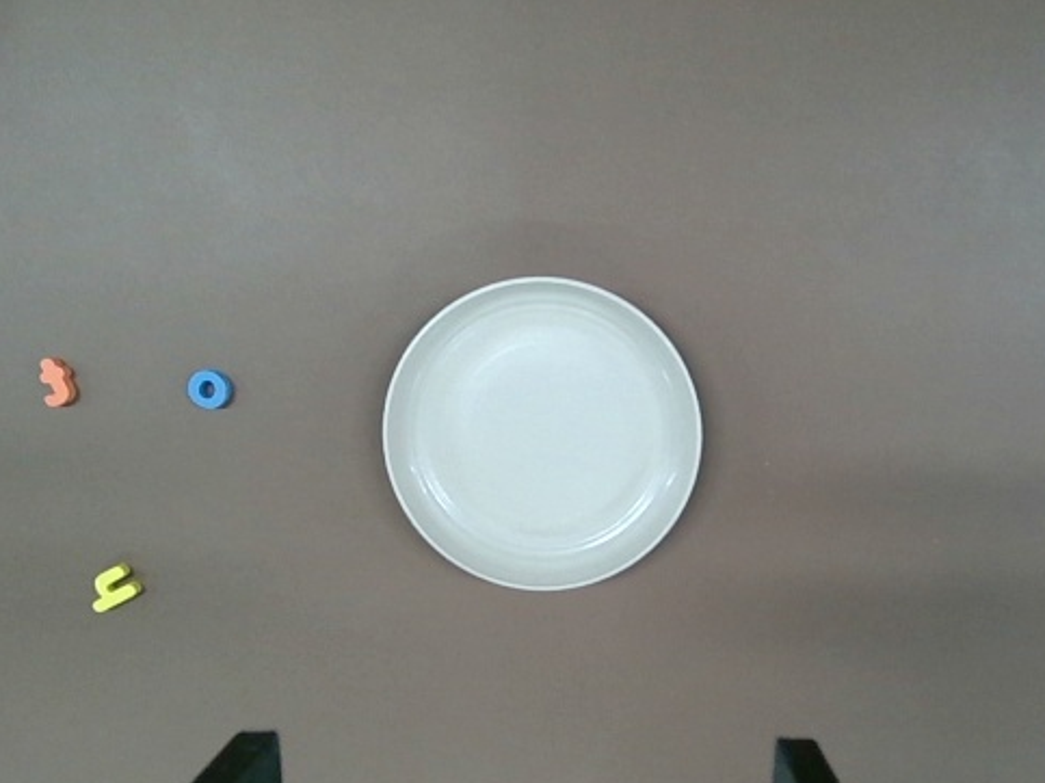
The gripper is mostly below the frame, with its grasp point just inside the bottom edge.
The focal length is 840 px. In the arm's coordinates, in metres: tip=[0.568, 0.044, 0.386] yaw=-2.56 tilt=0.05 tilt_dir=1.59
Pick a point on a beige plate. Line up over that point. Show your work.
Beige plate: pixel (541, 433)
Where the gripper would land: (584, 447)
Offset right in the picture ≈ -0.026 m
Offset up in the picture ≈ 0.009 m
Picture right, in the arm's axes = (cos(yaw), sin(yaw)) = (cos(-2.56), sin(-2.56)) = (-0.836, -0.549)
Picture up, in the arm's axes = (-sin(yaw), cos(yaw)) = (0.549, -0.836)
Move = offset right × picture right + offset up × picture up = -0.026 × (-0.836, -0.549) + 0.009 × (0.549, -0.836) = (0.027, 0.007) m
Goal = tip + move = (0.568, 0.044) + (0.027, 0.007) = (0.595, 0.051) m
Distance to move = √(0.027² + 0.007²) = 0.028 m
Already lined up (within 0.02 m)? 0.028 ≥ 0.02, so no
